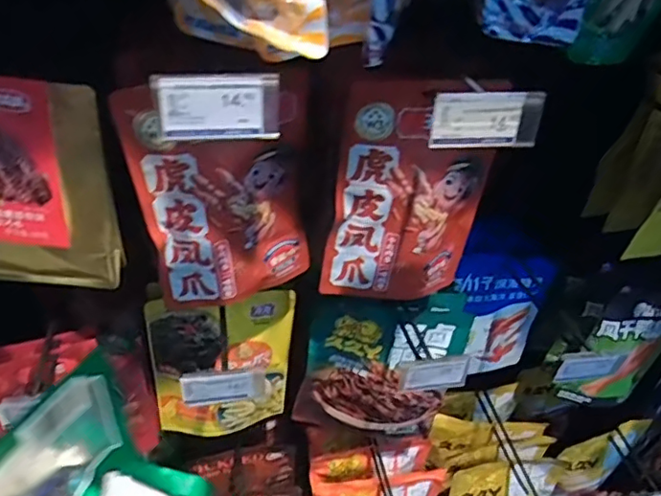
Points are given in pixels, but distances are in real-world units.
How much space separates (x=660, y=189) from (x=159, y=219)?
654mm

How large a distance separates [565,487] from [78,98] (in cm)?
103.0

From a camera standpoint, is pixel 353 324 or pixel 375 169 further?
pixel 353 324

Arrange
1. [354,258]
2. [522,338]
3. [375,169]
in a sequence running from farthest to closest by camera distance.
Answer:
[522,338]
[354,258]
[375,169]

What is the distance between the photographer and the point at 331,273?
61.7 cm

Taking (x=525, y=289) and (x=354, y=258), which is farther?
(x=525, y=289)

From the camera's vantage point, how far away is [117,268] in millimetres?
550

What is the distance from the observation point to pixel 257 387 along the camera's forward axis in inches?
22.48

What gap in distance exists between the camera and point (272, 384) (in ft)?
2.65

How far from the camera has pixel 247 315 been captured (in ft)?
2.35

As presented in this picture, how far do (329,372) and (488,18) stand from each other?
1.588 feet

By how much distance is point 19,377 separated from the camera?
2.047 ft

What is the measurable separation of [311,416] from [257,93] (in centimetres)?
58.2

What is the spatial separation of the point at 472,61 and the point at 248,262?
32.8 centimetres

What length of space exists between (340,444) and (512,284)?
1.292 ft

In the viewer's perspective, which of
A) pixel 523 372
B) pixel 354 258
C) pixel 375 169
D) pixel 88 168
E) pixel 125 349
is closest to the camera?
pixel 88 168

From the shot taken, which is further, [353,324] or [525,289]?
[525,289]

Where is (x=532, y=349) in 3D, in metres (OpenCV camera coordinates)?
(0.345, 0.174, 0.974)

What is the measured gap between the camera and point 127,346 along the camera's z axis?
668mm

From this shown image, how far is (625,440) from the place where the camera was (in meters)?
0.97

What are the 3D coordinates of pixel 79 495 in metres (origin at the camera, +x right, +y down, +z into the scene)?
(-0.134, 0.132, 0.303)

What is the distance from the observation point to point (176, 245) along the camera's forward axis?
1.790 feet

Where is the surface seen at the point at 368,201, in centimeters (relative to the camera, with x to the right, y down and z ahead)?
(3.7, -4.6, 55.9)
